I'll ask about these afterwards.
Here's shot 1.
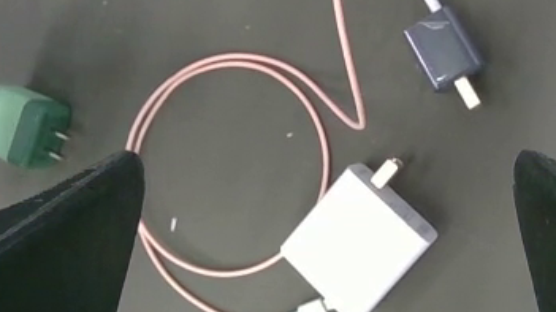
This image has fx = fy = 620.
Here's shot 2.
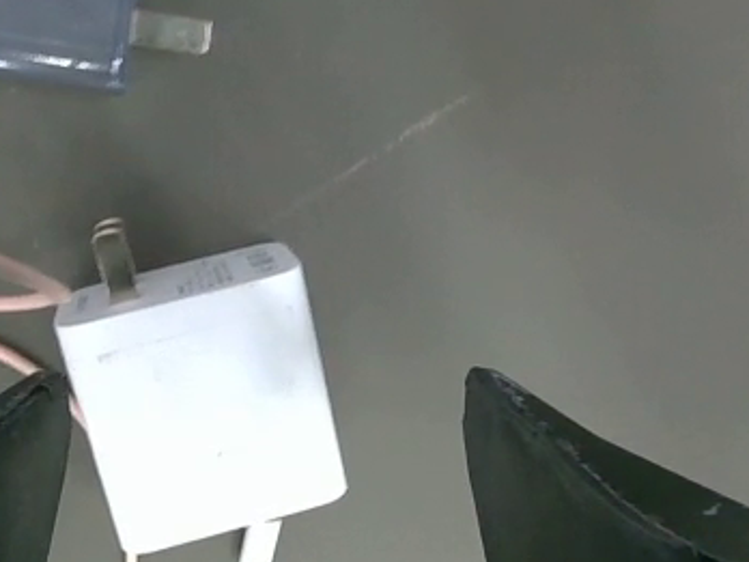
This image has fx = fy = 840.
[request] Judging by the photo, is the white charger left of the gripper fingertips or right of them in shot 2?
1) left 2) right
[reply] 1)
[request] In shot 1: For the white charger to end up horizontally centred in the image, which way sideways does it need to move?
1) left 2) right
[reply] 1)
